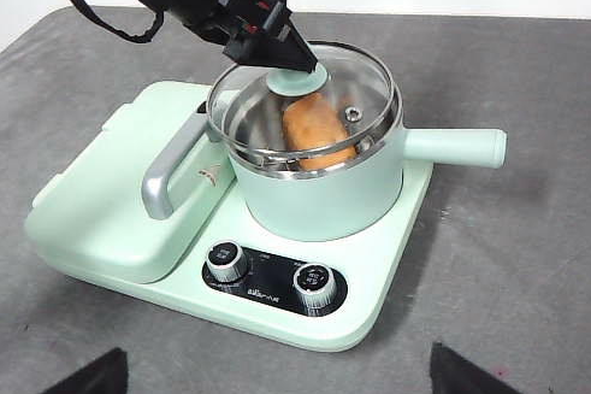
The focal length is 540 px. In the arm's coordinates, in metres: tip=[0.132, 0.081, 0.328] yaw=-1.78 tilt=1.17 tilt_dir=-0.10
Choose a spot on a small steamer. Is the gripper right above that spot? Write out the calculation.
Small steamer: pixel (321, 194)
Spot straight below the gripper: below the image
Gap right in the image ≈ -0.011 m
Gap up in the image ≈ 0.264 m
Image right, in the arm's axes = (cos(yaw), sin(yaw)) = (cos(-1.78), sin(-1.78)) = (-0.208, -0.978)
Image up, in the arm's axes = (-sin(yaw), cos(yaw)) = (0.978, -0.208)
Move = gap right · image right + gap up · image up = -0.011 · (-0.208, -0.978) + 0.264 · (0.978, -0.208) = (0.260, -0.044) m
Target = tip + move = (0.132, 0.081) + (0.260, -0.044) = (0.392, 0.037) m
Distance to move = √(0.260² + (-0.044)²) = 0.264 m
Lined up (within 0.02 m)? 0.264 ≥ 0.02, so no
